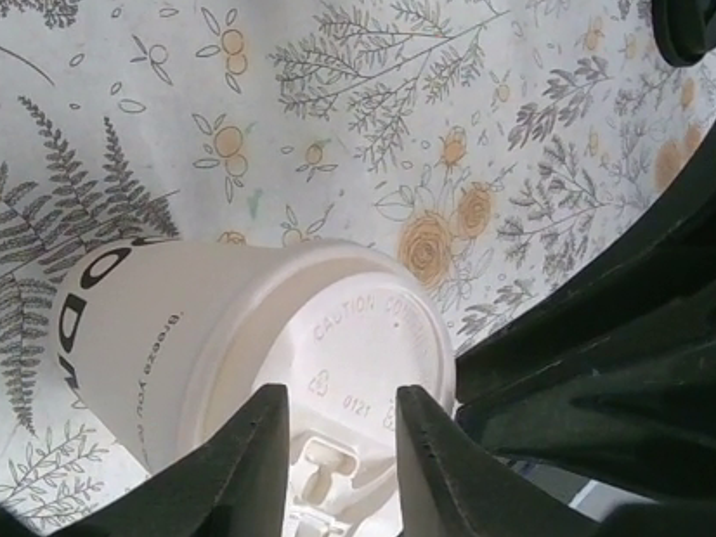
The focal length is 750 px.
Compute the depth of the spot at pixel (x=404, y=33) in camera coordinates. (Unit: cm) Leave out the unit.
34.3
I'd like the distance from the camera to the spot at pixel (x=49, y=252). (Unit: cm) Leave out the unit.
24.8
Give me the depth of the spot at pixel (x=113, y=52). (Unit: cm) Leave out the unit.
25.2
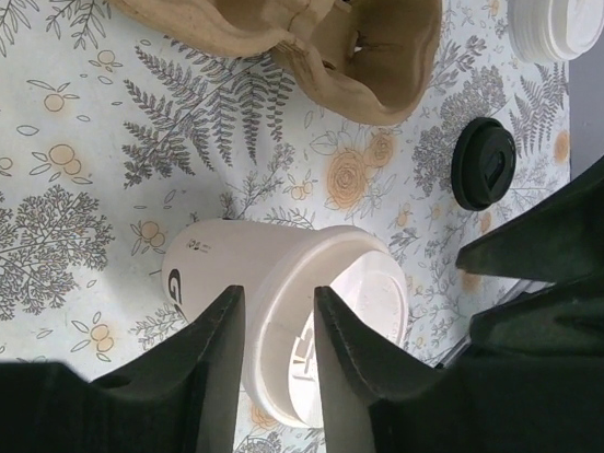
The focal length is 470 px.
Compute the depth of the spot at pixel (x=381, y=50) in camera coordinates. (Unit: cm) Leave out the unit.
30.2
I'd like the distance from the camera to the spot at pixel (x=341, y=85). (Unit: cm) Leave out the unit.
25.5
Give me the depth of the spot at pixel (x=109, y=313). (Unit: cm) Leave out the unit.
25.1
